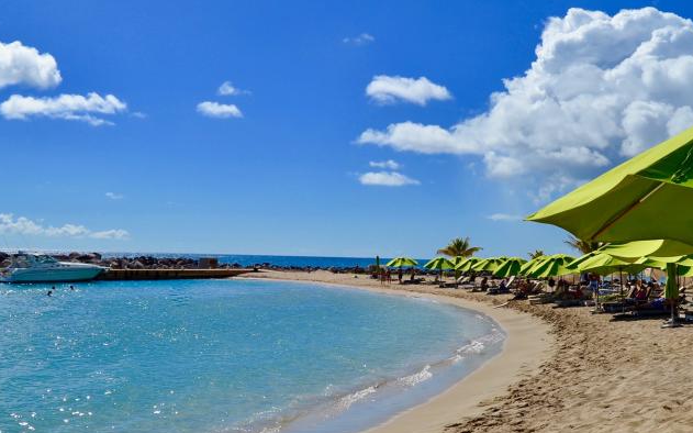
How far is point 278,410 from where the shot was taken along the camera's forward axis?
12.7 m

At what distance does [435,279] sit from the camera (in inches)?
2652

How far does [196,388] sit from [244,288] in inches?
1979

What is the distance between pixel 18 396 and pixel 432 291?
130 feet

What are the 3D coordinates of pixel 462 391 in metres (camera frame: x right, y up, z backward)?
(2.39, -3.60, -13.34)

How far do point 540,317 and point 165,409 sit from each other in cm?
1996

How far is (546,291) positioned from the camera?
40.2 meters

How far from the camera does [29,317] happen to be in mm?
36358

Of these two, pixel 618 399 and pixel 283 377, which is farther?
pixel 283 377

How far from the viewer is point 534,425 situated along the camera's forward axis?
871cm

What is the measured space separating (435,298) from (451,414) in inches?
1449

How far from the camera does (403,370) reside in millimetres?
17316

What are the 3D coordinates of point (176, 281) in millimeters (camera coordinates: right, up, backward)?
(-20684, -7999, -79855)

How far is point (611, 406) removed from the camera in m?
9.05

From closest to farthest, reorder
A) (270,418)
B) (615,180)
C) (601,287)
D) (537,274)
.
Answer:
1. (615,180)
2. (270,418)
3. (537,274)
4. (601,287)

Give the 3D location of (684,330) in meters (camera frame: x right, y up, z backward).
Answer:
(9.31, -3.14, -17.92)

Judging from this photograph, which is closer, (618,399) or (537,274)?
(618,399)

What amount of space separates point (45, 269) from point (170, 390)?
212 feet

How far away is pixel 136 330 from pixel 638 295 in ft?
70.1

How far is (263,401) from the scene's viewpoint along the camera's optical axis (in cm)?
1350

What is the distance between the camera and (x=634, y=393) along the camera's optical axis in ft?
31.7

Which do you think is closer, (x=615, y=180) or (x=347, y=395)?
(x=615, y=180)

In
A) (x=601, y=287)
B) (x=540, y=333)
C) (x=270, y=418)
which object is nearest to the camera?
(x=270, y=418)
